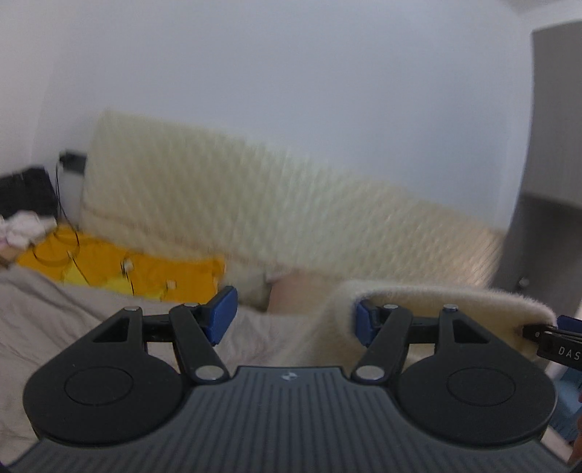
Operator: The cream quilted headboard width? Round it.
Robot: 36 centimetres
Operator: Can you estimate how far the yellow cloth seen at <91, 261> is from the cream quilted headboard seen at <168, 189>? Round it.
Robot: 35 centimetres
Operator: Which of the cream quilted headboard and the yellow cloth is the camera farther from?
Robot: The cream quilted headboard
